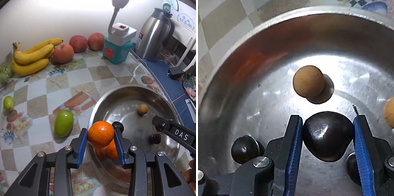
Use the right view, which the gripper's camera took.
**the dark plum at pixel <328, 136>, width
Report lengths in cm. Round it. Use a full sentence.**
Edge to edge, the dark plum at pixel <328, 136> spans 3cm.

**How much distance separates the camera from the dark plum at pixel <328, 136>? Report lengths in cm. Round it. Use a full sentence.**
Seen from the camera, the dark plum at pixel <328, 136> lies at a depth of 11cm.

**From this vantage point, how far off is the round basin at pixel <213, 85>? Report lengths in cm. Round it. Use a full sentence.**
In camera coordinates, the round basin at pixel <213, 85> has a depth of 19cm.

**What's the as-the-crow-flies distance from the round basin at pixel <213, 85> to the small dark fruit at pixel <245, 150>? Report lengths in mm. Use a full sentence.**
distance from the round basin at pixel <213, 85> to the small dark fruit at pixel <245, 150> is roughly 69mm

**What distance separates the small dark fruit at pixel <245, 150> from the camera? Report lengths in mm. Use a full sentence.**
In this image, the depth of the small dark fruit at pixel <245, 150> is roughly 164mm.

